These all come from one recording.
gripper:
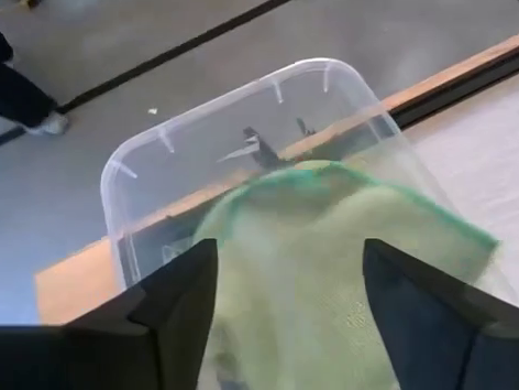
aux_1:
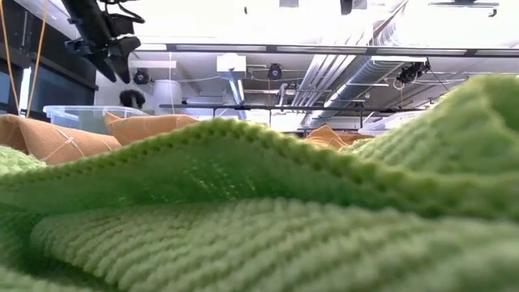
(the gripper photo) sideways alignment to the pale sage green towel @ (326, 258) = 2.4 centimetres to the right
